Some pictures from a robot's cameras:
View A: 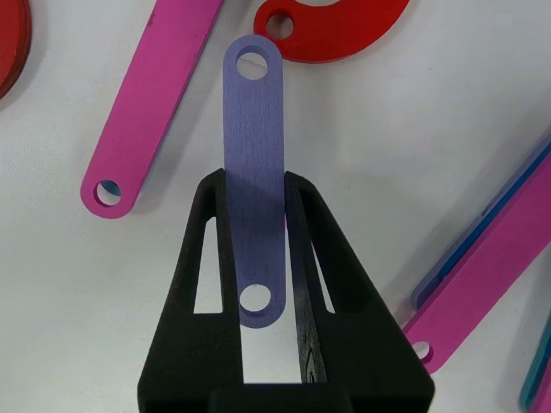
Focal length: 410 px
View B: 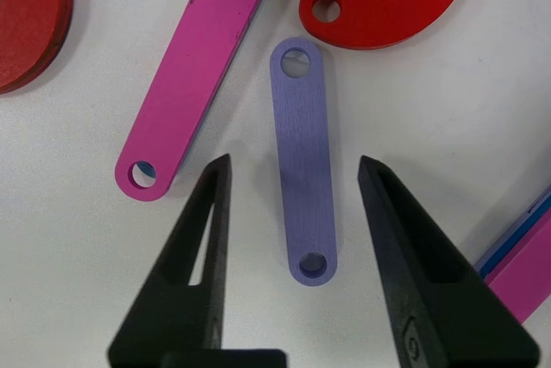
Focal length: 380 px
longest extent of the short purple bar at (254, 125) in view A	9.1cm.
